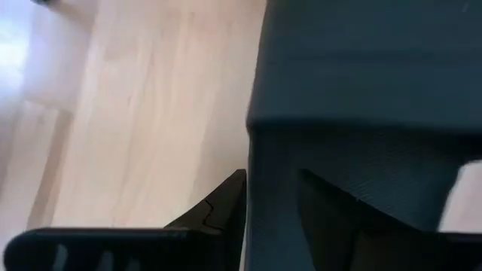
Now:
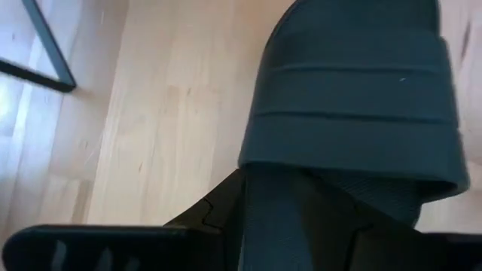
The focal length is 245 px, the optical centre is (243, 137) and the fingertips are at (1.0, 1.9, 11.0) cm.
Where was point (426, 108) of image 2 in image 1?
out of view
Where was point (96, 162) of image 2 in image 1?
[79, 90]
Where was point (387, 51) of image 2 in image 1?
out of view
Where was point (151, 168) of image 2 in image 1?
[141, 102]
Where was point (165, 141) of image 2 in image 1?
[160, 71]
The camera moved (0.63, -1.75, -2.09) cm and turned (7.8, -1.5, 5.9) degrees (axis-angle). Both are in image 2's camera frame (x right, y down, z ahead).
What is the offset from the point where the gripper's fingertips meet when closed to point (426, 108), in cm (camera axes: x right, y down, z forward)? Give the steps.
Match in image 1: out of view, so can't triangulate
Depth ≈ 10.9 cm
Right of the camera ≈ 8.3 cm
Down from the camera ≈ -1.3 cm
From the fingertips = (right, down, depth) − fingertips = (8.3, -1.3, 10.9) − (1.0, 1.9, 11.0) = (7.3, -3.2, -0.1) cm
Between the fingers? no
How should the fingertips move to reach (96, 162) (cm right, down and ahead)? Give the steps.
Match in image 1: (79, 90)
Lens distortion: small
With the camera's turn undone = (79, 90) rotated by (-7.8, 1.5, -5.9) degrees = (88, 141)
Disparity in y = 141 − 162 = -21 px
Pixels from centre = 141 − 137 = 4 px
Depth = (focal length × move down − pixels from centre × move ahead) ÷ disparity = (245 × (-1.75) − 4 × (-2.09)) ÷ (-21) = (-428.75 − (-8.36)) ÷ (-21) = -420.39 ÷ (-21) = 20.0 cm
Right of the camera = (x − centre x) × depth ÷ focal length = (96 − 243) × 20.0 ÷ 245 = -12.0 cm
Down from the camera = (y − centre y) × depth ÷ focal length = (162 − 137) × 20.0 ÷ 245 = 2.0 cm
From the fingertips = (right, down, depth) − fingertips = (-12.0, 2.0, 20.0) − (1.0, 1.9, 11.0) = (-13.0, 0.1, 9.0) cm
Between the fingers? no
